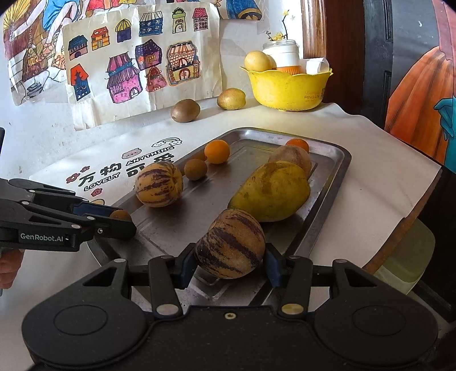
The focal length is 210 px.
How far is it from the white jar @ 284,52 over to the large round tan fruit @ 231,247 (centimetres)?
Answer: Around 44.0 cm.
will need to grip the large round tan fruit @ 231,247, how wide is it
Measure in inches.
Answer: Around 1.4 in.
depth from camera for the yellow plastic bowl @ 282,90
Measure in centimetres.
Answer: Around 39.7 cm.
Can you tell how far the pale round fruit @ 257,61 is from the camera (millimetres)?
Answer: Around 374 mm.
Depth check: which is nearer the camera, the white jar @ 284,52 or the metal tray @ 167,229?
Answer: The metal tray.
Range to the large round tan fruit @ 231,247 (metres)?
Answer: Around 0.116 m.
